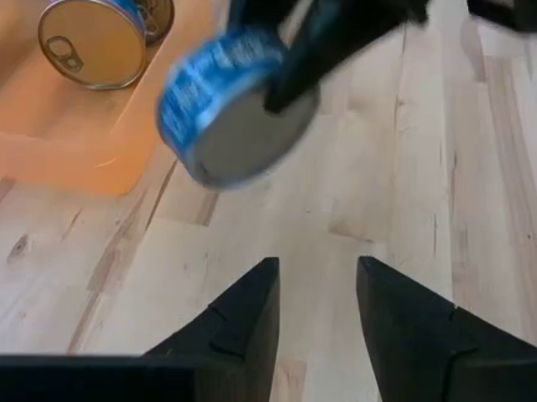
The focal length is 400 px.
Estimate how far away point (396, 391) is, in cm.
8.1
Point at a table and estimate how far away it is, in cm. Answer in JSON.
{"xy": [478, 198], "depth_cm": 31.4}
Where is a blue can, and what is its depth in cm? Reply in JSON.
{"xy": [235, 103], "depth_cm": 17.4}
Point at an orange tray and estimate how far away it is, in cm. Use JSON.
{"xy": [35, 149], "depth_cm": 26.1}
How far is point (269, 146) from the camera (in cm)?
20.6
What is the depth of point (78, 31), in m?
0.33
